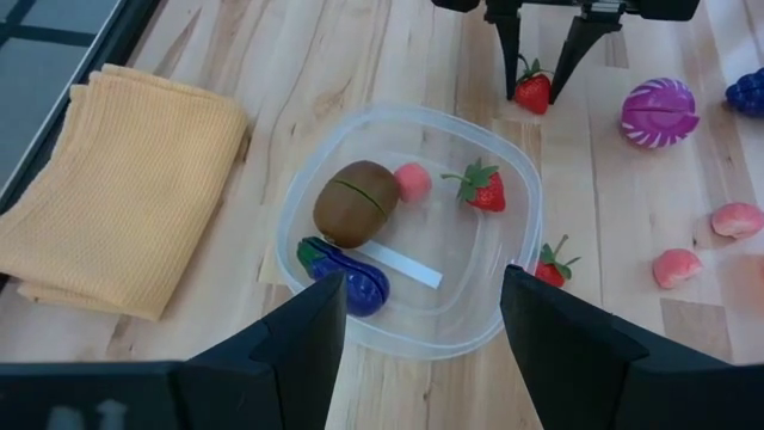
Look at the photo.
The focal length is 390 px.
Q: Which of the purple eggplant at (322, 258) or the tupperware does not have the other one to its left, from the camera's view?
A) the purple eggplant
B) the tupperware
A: A
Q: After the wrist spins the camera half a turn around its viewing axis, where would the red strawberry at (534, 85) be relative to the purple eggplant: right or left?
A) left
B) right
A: A
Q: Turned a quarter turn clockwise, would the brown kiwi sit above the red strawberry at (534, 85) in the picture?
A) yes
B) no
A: A
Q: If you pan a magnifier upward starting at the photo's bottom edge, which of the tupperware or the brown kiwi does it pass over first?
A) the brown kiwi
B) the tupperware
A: B
